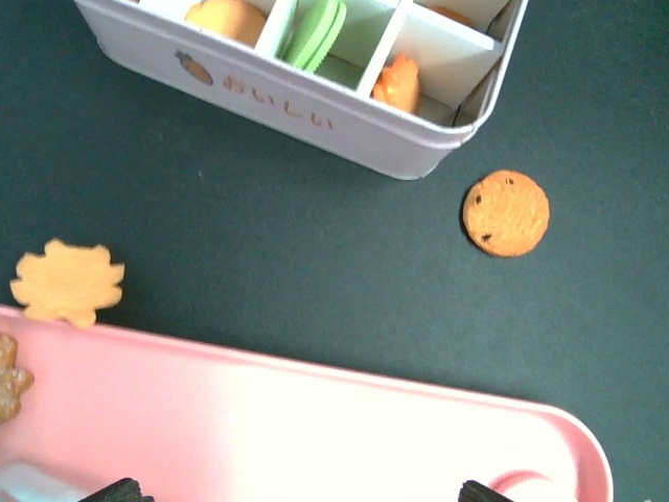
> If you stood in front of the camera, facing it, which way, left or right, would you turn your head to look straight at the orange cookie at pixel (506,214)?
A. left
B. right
A.
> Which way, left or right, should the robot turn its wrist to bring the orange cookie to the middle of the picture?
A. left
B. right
B.
